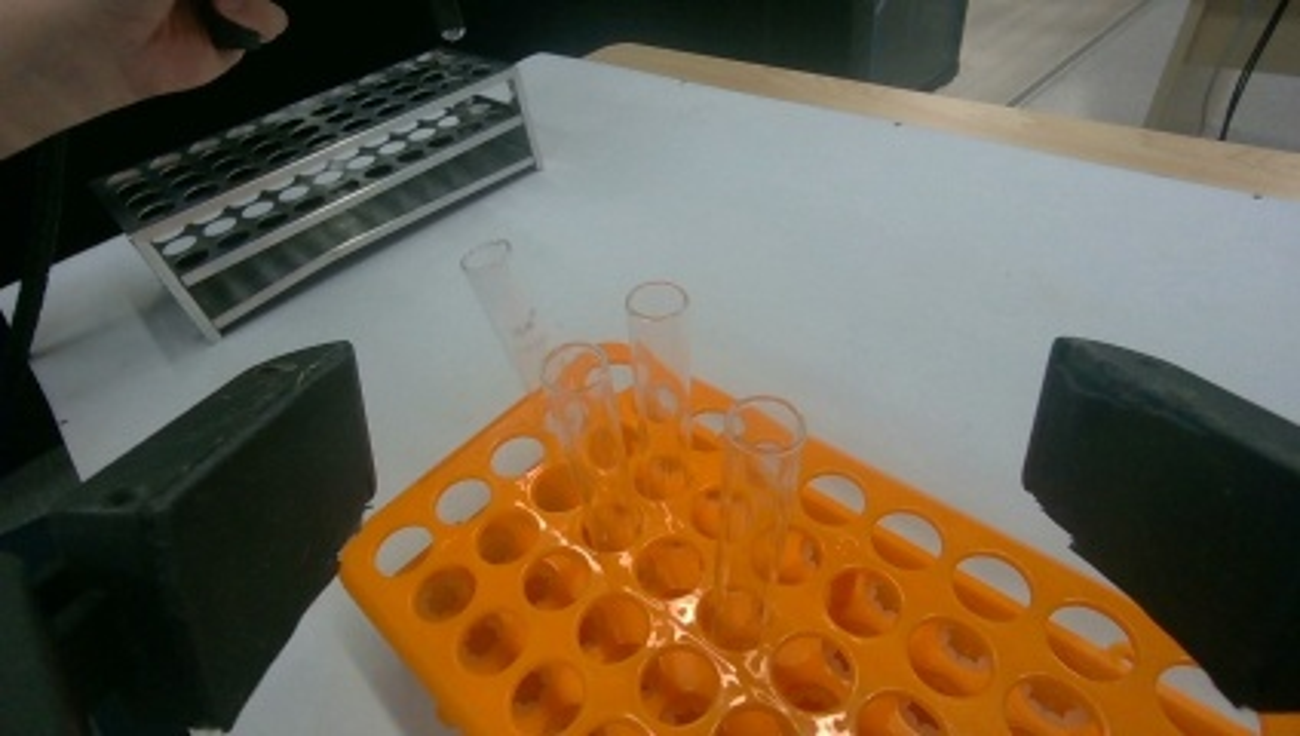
### How wide is the test tube @ <657, 302>, so I know how far to open the claw?
A: 3.3 inches
B: 0.5 inches
C: 1.0 inches
D: 1.8 inches
B

### The silver metal rack @ <240, 210> — depth?
A: 3.9 inches
B: 2.0 inches
C: 15.5 inches
D: 7.8 inches
C

### Sanity check: how long is the silver metal rack @ <240, 210> really?
A: 5.8 inches
B: 15.4 inches
C: 9.4 inches
C

### Give the depth of the test tube @ <657, 302> relative to the camera.
A: 6.3 inches
B: 12.3 inches
A

